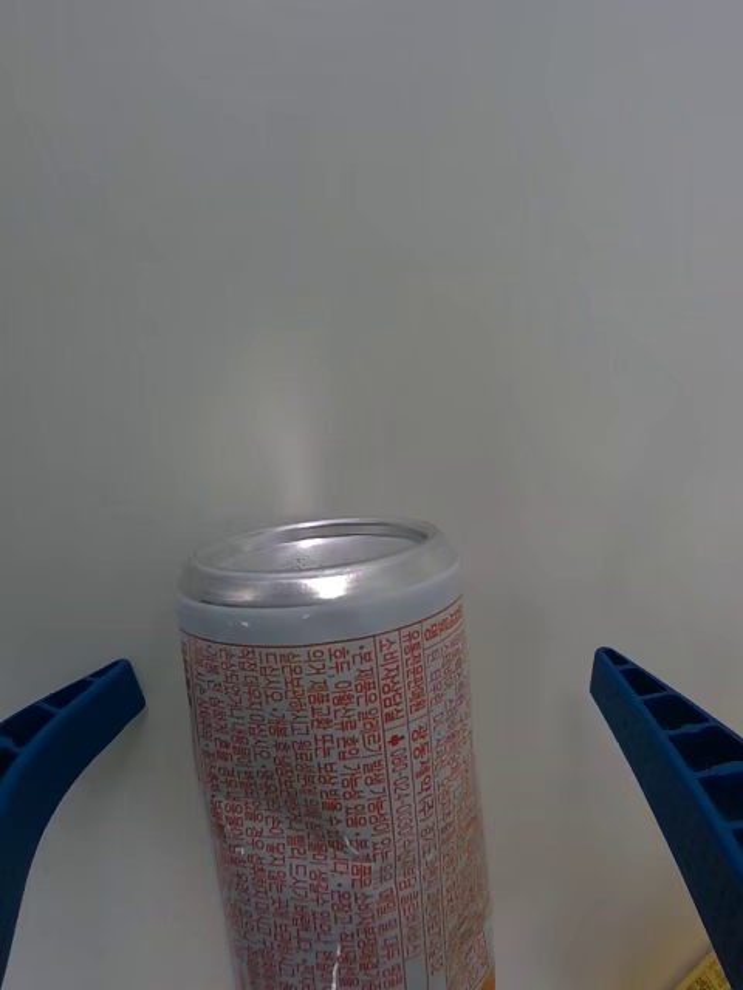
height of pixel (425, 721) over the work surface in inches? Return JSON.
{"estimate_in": 1.9}
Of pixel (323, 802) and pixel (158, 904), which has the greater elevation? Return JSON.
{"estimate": "pixel (323, 802)"}
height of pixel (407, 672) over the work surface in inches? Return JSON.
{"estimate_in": 2.0}
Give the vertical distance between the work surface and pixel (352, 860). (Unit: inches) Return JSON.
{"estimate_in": 2.0}
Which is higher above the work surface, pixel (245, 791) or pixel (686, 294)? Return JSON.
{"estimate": "pixel (245, 791)"}
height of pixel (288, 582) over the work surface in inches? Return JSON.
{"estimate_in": 1.9}
